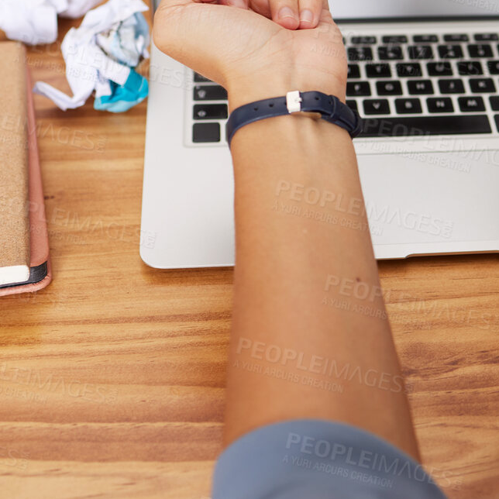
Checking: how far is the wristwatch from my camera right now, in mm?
614

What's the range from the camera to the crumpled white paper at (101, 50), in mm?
751

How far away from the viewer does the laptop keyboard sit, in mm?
754

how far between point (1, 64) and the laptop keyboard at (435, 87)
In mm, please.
258

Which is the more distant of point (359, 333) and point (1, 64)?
point (1, 64)

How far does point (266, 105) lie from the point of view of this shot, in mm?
616

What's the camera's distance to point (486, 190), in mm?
690

